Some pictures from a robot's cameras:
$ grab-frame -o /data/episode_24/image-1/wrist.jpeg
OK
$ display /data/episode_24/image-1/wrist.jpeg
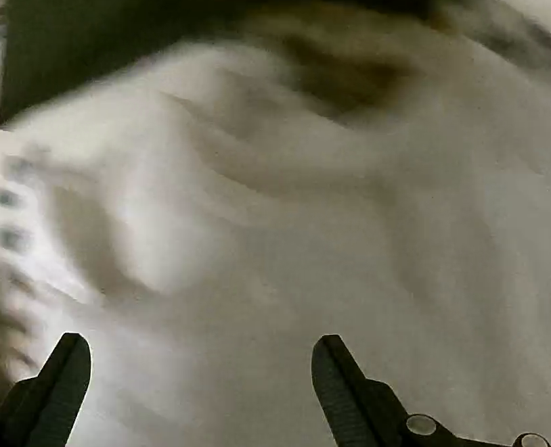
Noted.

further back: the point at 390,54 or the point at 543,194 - the point at 390,54
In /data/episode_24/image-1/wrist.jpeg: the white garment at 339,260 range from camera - 14.2 centimetres
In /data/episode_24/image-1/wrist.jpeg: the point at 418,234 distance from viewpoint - 13.9 centimetres
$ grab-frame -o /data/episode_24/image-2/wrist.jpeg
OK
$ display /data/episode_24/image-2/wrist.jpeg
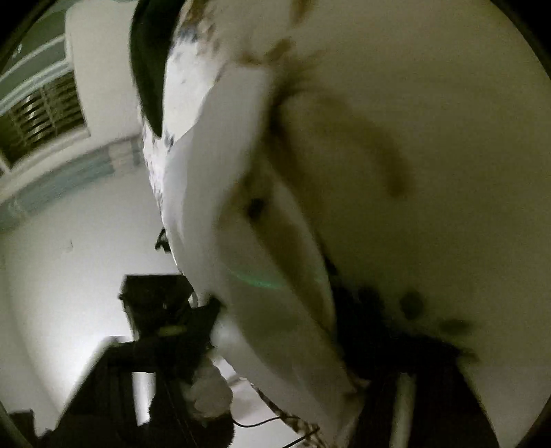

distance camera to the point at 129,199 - 177.3 centimetres
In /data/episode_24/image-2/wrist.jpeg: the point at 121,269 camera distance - 156.3 centimetres
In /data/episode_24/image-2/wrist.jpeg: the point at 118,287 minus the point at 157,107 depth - 121.5 centimetres
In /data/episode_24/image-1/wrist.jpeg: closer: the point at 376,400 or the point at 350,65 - the point at 376,400
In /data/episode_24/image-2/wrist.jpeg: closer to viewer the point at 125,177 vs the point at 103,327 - the point at 103,327
